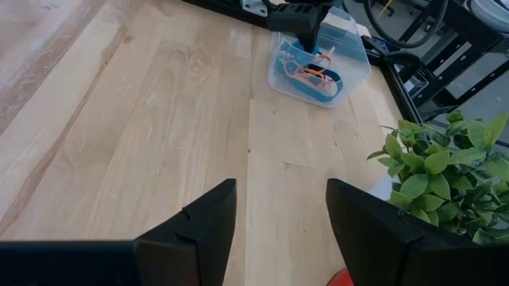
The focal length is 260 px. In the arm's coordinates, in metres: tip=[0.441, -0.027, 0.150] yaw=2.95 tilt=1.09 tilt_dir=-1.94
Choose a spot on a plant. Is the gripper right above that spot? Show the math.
Plant: at (453, 205)
Where the gripper would land: (211, 274)
Error right in the image ≈ 0.190 m
Error up in the image ≈ 0.048 m
Image right, in the arm's axes = (cos(yaw), sin(yaw)) = (cos(2.95), sin(2.95)) = (-0.982, 0.190)
Image up, in the arm's axes = (-sin(yaw), cos(yaw)) = (-0.190, -0.982)
Move = error right × image right + error up × image up = 0.190 × (-0.982, 0.190) + 0.048 × (-0.190, -0.982) = (-0.196, -0.011) m
New position = tip + move = (0.441, -0.027) + (-0.196, -0.011) = (0.245, -0.038) m
Distance to move = √((-0.196)² + (-0.011)²) = 0.196 m
Lined up (within 0.02 m)? 0.196 ≥ 0.02, so no
